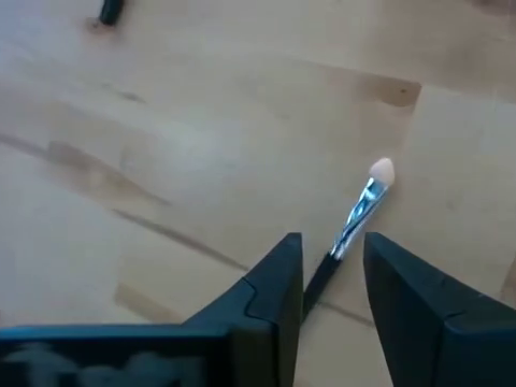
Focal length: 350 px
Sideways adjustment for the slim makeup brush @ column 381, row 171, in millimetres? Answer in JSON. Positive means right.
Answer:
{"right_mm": 16}
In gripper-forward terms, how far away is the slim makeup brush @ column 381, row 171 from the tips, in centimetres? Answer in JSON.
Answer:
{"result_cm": 2.4}
